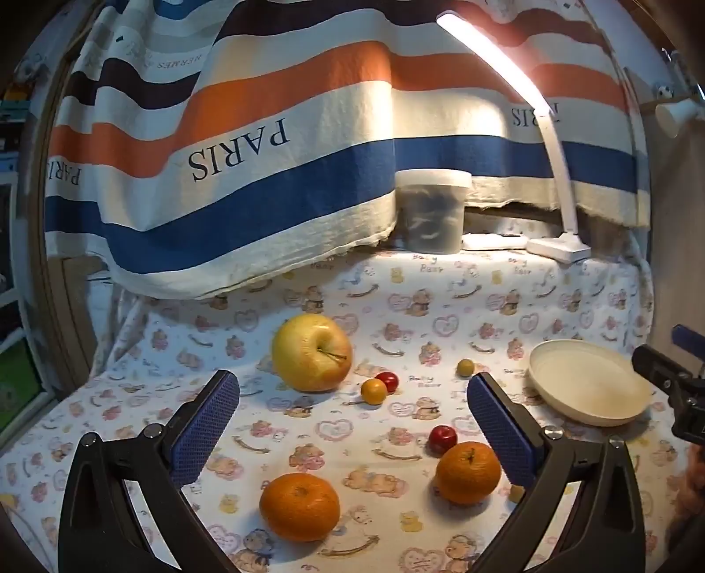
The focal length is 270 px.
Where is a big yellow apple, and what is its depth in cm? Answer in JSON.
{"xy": [312, 351], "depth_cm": 26.9}
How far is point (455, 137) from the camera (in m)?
0.33
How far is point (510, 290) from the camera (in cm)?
32.1
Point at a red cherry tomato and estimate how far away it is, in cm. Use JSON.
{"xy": [390, 378], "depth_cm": 29.4}
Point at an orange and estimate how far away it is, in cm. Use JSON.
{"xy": [299, 506], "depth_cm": 11.9}
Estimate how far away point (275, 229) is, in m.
0.28
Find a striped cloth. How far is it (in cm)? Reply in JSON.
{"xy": [228, 144], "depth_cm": 25.8}
